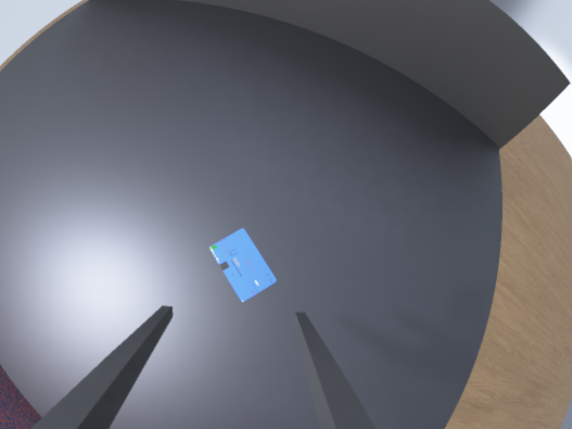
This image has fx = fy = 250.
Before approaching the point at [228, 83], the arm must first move four centimetres to the left and twenty-eight centimetres up.
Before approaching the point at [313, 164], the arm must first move ten centimetres to the right and eleven centimetres up.
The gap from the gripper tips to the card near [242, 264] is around twenty centimetres.
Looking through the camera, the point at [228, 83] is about forty-five centimetres away.
